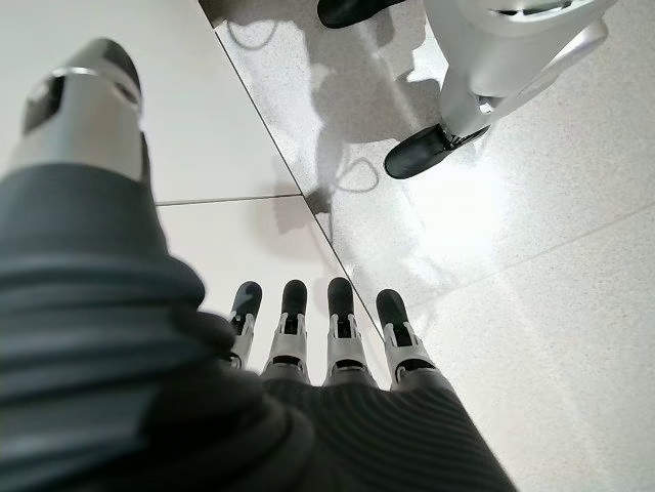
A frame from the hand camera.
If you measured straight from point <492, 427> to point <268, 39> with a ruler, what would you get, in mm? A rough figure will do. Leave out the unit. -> 813
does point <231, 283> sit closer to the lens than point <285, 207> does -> yes
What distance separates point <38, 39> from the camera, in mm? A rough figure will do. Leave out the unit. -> 183
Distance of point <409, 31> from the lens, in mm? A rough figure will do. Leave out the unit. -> 560
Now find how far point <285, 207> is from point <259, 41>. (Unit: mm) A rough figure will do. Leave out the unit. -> 364
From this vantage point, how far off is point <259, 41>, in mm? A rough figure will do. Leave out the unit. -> 603
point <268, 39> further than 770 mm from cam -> no
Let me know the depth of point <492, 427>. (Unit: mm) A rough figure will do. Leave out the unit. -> 592
